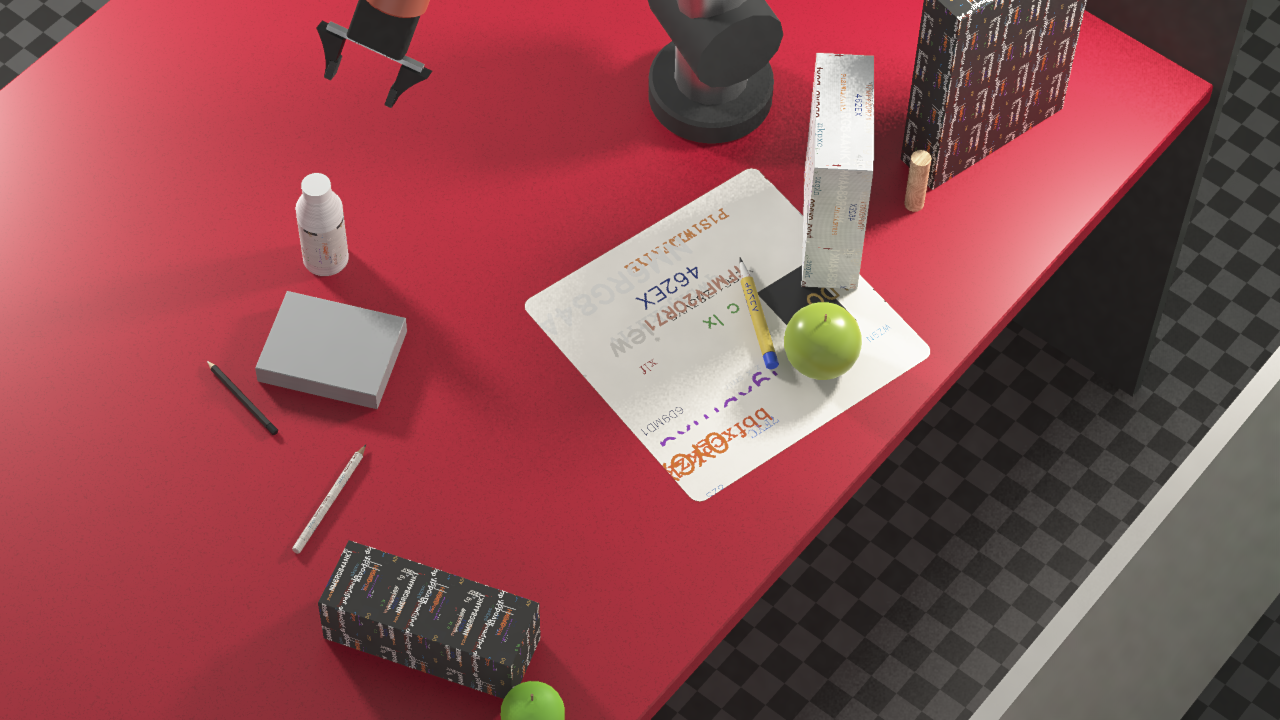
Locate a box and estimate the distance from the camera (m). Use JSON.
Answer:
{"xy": [429, 620], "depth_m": 2.683}

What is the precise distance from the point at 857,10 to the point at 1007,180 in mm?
287

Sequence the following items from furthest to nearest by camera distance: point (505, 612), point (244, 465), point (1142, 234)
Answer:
point (1142, 234), point (244, 465), point (505, 612)

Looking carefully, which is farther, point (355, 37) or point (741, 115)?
point (741, 115)

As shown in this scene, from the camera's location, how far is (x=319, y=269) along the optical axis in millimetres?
2985

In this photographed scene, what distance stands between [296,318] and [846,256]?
1.892 ft

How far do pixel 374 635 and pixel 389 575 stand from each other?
0.194 feet

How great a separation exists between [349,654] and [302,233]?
1.542 ft

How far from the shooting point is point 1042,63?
9.916 feet

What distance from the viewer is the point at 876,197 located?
3063mm

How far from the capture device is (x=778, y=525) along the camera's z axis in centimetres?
283.1

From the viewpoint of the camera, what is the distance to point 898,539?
355.0cm

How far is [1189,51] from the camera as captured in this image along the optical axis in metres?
3.145

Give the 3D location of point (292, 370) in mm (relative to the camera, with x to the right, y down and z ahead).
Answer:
(-357, 11, 2896)

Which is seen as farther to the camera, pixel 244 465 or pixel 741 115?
pixel 741 115

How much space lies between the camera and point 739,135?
121.90 inches

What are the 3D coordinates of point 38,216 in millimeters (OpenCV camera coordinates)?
(-647, -154, 3034)

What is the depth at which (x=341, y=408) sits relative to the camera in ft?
9.520
